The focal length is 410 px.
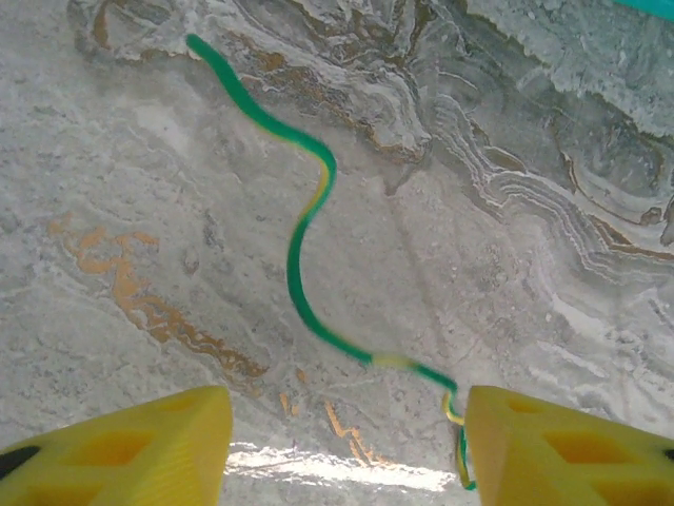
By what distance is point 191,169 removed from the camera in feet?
0.381

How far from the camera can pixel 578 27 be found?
0.463 feet

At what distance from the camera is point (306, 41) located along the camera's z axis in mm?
121

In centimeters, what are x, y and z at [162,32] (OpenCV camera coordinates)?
(-4.9, -6.1, 11.2)

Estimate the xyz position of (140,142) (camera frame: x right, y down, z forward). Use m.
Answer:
(-0.055, -0.030, 0.113)

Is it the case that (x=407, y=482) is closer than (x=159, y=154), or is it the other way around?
(x=159, y=154)

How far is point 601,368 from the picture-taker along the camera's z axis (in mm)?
151

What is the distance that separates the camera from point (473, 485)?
5.56 inches

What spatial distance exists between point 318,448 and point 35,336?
0.284 ft

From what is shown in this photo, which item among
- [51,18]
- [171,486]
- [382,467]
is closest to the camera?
[171,486]

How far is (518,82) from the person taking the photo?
13.7cm

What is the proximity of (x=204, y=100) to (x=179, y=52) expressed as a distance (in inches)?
0.57

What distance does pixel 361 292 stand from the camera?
129 millimetres

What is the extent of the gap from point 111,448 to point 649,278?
0.585ft

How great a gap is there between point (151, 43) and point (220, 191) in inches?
1.72

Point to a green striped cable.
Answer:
[297, 242]

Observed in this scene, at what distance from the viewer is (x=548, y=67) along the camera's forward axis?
0.458 feet

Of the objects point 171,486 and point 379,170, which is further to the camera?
point 379,170
